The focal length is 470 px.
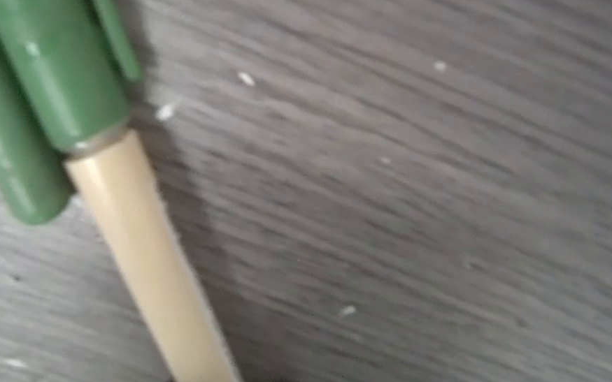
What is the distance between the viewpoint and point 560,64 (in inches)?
3.25

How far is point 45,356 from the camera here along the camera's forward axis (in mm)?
91

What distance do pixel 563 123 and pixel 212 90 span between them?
2.35 inches

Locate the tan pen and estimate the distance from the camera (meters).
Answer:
(166, 294), 0.079 meters

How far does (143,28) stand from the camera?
0.072 m

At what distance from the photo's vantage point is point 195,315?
3.24 inches

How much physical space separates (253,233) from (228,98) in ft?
0.079

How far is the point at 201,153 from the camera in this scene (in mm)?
80

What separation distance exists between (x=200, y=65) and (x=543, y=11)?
5.6 centimetres

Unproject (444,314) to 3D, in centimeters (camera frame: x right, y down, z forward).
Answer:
(2.5, 2.1, 9.7)

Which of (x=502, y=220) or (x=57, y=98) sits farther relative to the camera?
(x=502, y=220)

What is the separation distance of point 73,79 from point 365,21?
4.6 centimetres

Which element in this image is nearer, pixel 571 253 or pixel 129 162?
pixel 129 162

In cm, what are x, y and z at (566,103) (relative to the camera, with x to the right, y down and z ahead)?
(4.3, -1.4, 8.5)

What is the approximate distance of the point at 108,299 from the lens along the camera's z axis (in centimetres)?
8.8

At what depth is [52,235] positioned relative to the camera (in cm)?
8.3

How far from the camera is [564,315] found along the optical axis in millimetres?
100

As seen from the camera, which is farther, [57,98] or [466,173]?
[466,173]
